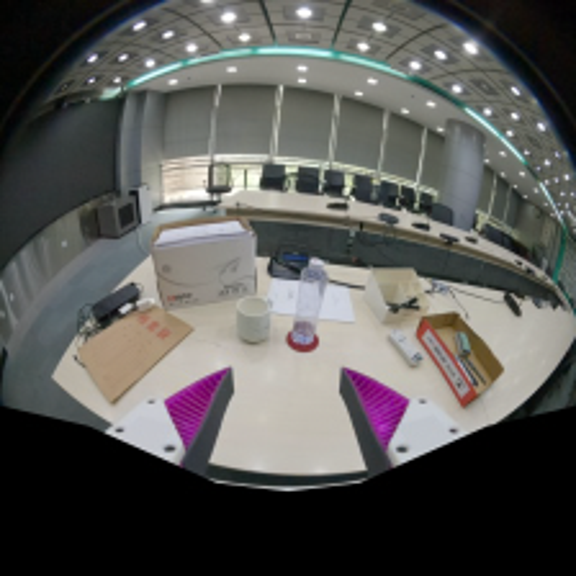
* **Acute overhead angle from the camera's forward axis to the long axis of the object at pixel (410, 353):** 26 deg
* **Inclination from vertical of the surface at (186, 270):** 2 deg
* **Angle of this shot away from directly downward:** 57 deg
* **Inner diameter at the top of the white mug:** 7.9 centimeters
